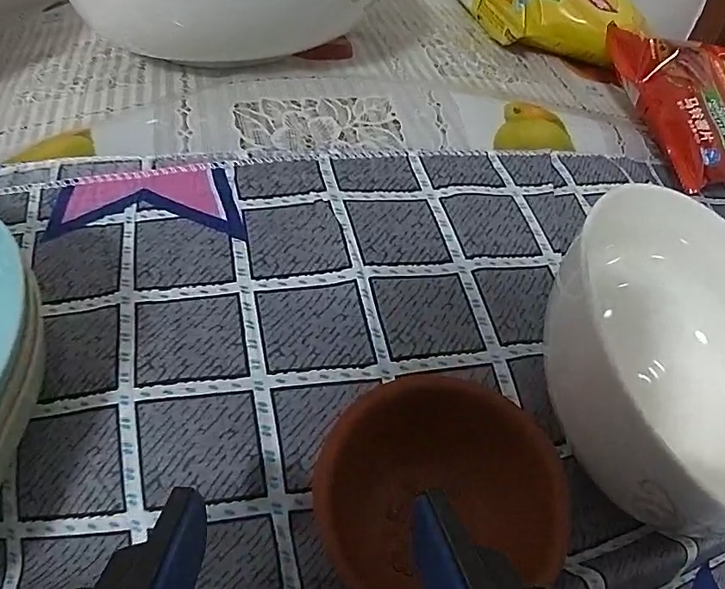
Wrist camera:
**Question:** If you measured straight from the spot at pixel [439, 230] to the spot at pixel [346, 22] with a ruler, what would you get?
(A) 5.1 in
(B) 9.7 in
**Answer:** (A)

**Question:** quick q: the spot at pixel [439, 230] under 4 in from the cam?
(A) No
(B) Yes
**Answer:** (A)

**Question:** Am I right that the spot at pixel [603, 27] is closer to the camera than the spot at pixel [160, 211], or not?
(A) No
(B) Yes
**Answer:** (A)

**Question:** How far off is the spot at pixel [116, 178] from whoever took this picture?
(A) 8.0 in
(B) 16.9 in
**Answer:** (A)

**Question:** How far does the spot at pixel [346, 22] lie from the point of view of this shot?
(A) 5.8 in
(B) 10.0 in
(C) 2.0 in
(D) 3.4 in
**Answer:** (B)

